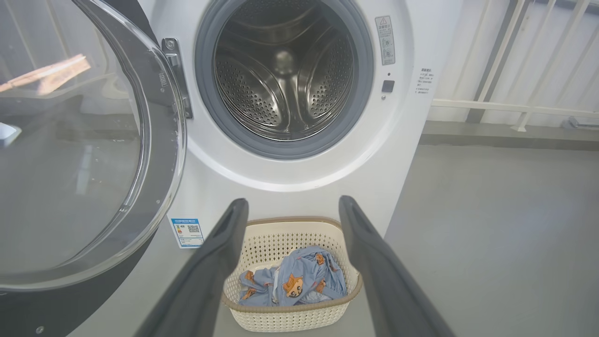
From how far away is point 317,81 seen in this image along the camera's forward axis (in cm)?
46.7

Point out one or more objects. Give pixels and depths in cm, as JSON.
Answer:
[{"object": "basket", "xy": [290, 318], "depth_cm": 41.3}]

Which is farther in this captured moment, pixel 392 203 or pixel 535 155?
pixel 535 155

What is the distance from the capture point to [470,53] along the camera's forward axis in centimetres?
122.3

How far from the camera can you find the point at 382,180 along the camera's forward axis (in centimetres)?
54.7

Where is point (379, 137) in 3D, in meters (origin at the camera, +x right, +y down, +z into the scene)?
(0.172, -0.056, 0.498)

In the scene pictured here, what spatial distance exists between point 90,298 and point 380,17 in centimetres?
56.7

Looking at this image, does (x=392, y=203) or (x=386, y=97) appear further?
(x=392, y=203)

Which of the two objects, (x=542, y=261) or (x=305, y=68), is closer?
(x=305, y=68)

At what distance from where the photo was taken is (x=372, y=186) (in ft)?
1.818

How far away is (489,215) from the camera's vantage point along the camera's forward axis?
814 mm

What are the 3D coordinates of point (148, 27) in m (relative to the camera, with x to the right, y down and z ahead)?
(-0.216, -0.196, 0.322)

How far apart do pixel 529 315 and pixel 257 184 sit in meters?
0.709

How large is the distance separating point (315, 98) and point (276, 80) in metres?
0.088

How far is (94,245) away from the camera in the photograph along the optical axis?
8.79 inches

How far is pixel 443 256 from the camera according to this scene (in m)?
0.654

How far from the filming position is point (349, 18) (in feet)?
1.255

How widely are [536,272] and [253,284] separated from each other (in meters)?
0.766
